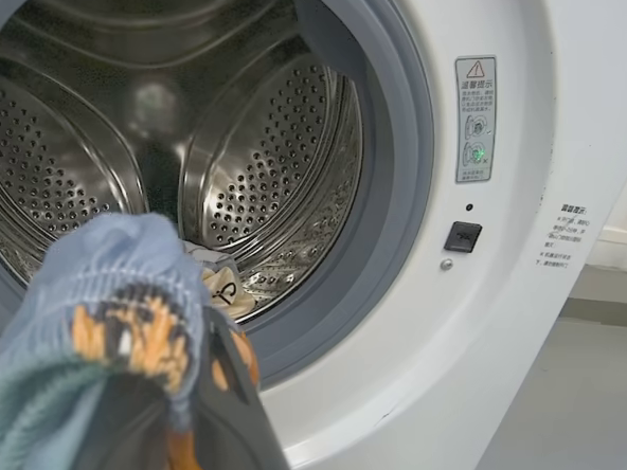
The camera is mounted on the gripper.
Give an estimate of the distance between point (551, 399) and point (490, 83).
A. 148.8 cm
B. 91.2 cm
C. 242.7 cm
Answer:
B. 91.2 cm
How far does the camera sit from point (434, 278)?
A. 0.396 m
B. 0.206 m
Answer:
A. 0.396 m
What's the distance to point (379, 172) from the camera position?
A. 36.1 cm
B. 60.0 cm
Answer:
A. 36.1 cm
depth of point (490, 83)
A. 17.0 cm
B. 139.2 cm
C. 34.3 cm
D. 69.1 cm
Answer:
C. 34.3 cm
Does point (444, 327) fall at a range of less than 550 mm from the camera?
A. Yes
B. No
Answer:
A. Yes
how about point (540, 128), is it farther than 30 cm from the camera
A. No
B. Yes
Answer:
B. Yes
